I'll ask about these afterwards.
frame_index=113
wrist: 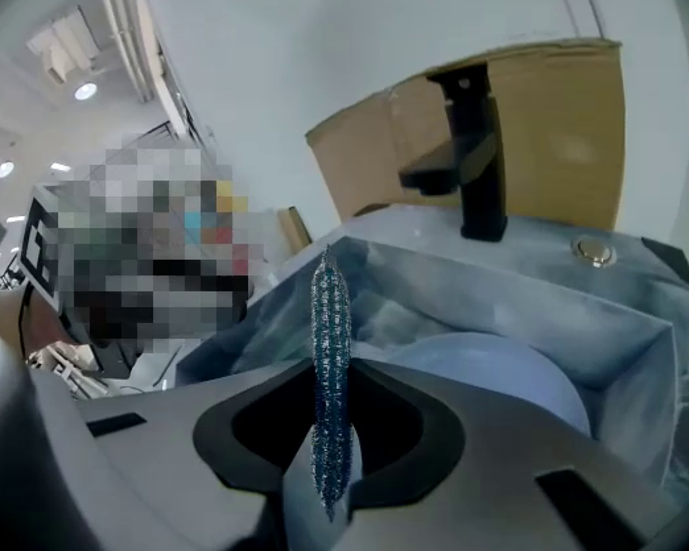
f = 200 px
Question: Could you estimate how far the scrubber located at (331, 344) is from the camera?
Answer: 4.0 inches.

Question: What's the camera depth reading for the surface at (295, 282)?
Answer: 12.2 inches.

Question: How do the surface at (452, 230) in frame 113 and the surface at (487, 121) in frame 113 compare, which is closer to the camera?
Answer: The surface at (487, 121) in frame 113.

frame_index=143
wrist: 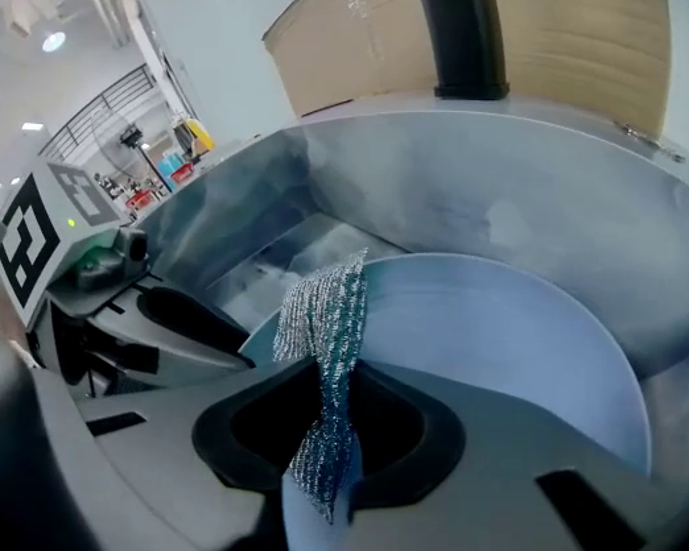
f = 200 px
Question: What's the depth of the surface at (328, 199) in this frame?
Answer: 10.0 inches.

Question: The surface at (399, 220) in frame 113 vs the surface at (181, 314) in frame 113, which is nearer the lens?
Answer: The surface at (181, 314) in frame 113.

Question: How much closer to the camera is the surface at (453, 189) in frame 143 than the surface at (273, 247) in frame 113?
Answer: 35.9 inches.

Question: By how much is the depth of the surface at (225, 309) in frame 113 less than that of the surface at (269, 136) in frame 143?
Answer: 2.7 inches.

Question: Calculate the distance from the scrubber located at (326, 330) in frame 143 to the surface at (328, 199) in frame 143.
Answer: 7.8 inches.

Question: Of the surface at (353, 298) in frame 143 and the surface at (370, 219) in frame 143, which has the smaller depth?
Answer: The surface at (353, 298) in frame 143.

